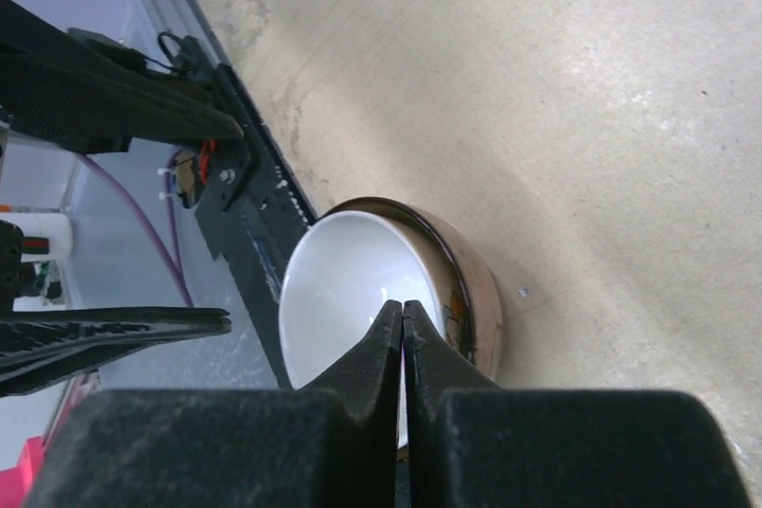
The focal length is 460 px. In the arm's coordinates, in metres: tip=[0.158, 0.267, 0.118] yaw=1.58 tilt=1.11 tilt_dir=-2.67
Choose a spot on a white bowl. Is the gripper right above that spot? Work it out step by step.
White bowl: pixel (360, 259)
Where the gripper would land: (471, 303)
Offset right in the image ≈ -0.068 m
Offset up in the image ≈ 0.019 m
Image right, in the arm's axes = (cos(yaw), sin(yaw)) = (cos(1.58), sin(1.58)) = (-0.009, 1.000)
Image up, in the arm's axes = (-sin(yaw), cos(yaw)) = (-1.000, -0.009)
Move = offset right × image right + offset up × image up = -0.068 × (-0.009, 1.000) + 0.019 × (-1.000, -0.009) = (-0.018, -0.068) m
New position = tip + move = (0.158, 0.267) + (-0.018, -0.068) = (0.140, 0.199) m
Distance to move = √((-0.018)² + (-0.068)²) = 0.070 m
Lined up (within 0.02 m)? 0.070 ≥ 0.02, so no
